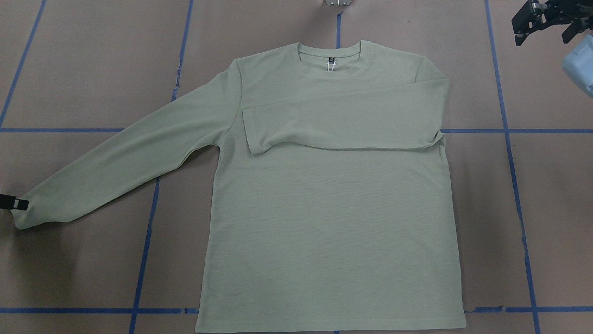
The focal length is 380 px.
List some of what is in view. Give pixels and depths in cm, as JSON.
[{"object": "green long-sleeve shirt", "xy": [328, 199], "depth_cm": 83.4}]
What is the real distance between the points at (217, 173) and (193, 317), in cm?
30.3
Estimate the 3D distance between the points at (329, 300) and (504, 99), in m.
0.630
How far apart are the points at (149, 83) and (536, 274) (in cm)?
99.2
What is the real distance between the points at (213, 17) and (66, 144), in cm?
47.3
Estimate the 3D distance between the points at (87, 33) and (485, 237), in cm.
109.9
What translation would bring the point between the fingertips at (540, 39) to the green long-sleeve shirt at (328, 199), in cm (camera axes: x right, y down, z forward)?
-40.9, 30.9, 11.2
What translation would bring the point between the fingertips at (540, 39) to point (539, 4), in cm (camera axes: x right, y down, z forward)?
-5.2, -2.3, -9.8
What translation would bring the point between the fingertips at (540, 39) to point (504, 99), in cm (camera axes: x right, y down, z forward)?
1.8, 6.9, 21.1
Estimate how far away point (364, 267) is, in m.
0.784
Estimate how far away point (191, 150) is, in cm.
86.2
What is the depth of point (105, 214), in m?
0.819
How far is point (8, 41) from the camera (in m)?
0.976
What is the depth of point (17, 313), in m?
0.739
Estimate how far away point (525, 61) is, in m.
0.975
